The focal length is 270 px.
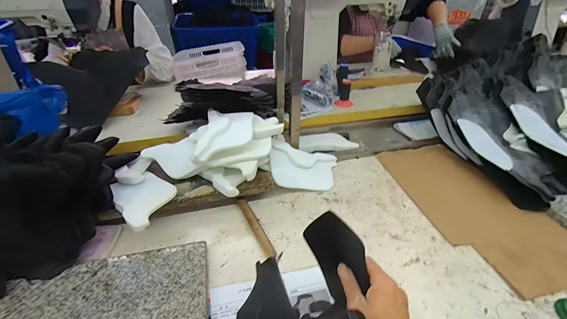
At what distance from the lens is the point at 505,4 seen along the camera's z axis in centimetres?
130.2

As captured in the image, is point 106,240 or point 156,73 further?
point 156,73

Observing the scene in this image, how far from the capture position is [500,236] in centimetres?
60.6

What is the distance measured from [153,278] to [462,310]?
1.815ft

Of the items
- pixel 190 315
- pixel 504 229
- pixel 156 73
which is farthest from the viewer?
pixel 156 73

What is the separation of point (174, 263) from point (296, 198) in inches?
12.36

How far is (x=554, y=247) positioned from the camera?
573 mm

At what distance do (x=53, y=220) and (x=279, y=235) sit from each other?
0.433m

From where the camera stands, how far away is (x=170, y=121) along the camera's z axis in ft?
2.532

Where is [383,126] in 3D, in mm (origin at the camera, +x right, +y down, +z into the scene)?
(363, -120, 986)

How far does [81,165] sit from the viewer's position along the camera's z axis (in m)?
0.541

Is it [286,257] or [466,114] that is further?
[466,114]

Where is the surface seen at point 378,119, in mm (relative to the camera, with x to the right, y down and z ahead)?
(347, -145, 995)

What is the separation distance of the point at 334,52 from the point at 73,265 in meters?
1.066

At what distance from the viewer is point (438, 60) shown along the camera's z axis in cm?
130.0

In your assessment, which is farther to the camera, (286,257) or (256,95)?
(256,95)

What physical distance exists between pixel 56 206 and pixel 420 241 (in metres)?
0.728

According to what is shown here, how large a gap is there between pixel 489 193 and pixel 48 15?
4.383 ft

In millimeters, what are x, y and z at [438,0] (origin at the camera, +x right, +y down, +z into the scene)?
(776, -794, 1359)

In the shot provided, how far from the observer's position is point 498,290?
19.87 inches

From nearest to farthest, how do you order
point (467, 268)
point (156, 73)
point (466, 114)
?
point (467, 268) < point (466, 114) < point (156, 73)

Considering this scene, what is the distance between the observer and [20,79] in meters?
1.735

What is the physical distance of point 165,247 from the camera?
0.557 m
